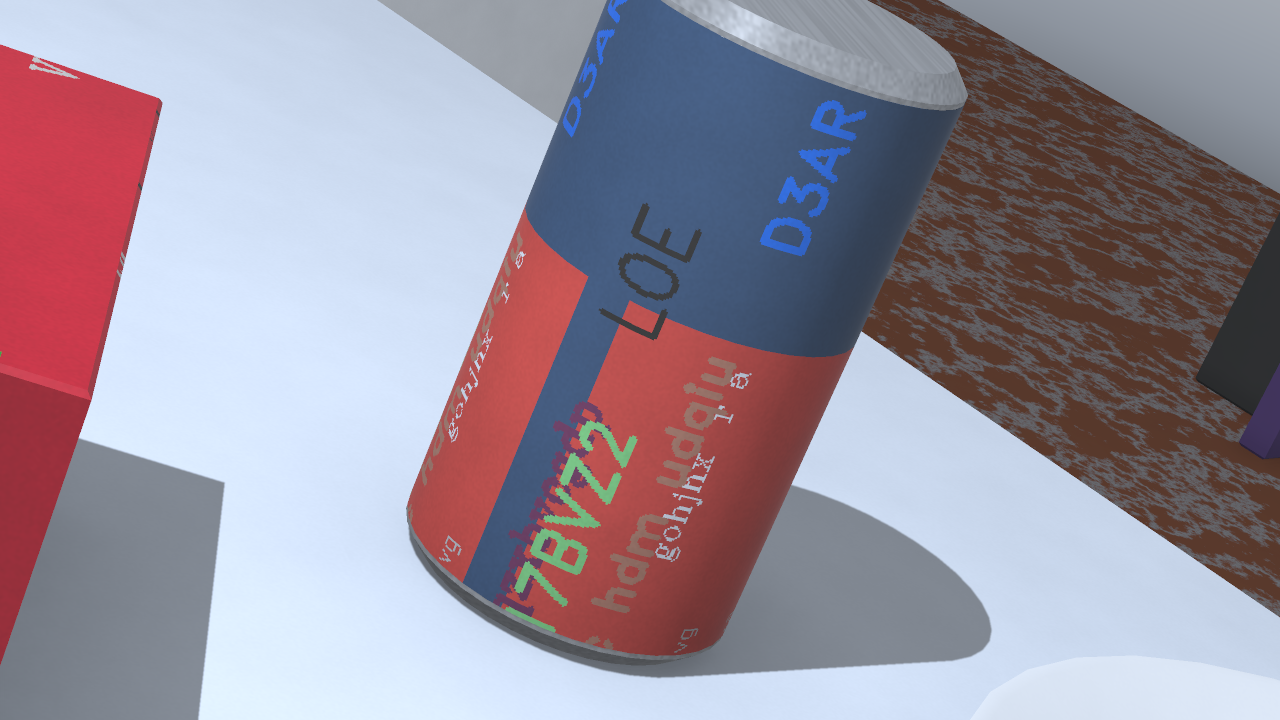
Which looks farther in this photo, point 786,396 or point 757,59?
point 786,396

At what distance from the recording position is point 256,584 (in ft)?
1.445

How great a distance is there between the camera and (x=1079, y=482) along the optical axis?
663mm

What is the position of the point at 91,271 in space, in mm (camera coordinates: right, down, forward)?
(-73, -12, 337)

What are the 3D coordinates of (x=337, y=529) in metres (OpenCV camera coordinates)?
(-0.057, 0.032, 0.472)

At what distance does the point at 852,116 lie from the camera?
42.4 cm

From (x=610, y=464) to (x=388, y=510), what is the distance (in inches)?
2.44

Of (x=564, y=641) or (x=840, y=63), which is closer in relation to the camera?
(x=840, y=63)

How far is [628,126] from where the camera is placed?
43.3cm

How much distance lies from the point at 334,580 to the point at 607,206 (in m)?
0.084

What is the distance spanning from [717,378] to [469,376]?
0.051m

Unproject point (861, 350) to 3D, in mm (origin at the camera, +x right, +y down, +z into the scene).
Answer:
(61, -3, 694)

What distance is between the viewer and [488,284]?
626 millimetres

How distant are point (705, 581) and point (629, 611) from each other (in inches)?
0.61

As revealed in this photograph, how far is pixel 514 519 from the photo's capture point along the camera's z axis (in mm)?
453

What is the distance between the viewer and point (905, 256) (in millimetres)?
3592

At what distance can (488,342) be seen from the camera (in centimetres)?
45.9

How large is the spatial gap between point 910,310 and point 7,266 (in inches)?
120.54

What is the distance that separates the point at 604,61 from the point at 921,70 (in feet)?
0.180

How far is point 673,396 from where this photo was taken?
0.440m
